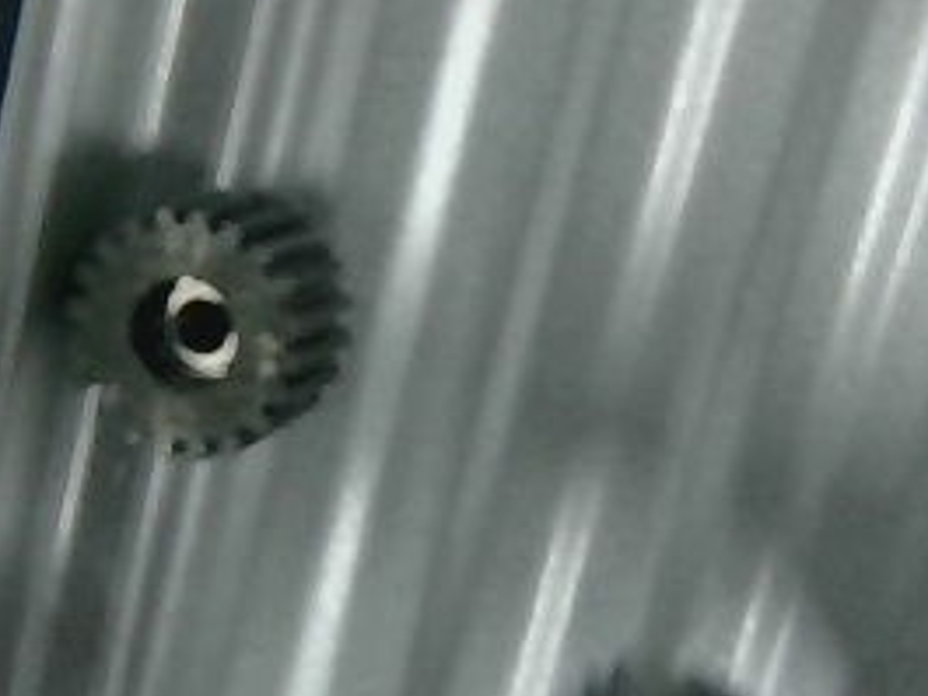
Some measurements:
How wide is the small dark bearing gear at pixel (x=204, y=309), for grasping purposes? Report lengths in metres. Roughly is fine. 0.02
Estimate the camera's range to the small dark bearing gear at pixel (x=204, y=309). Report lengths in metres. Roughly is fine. 0.14
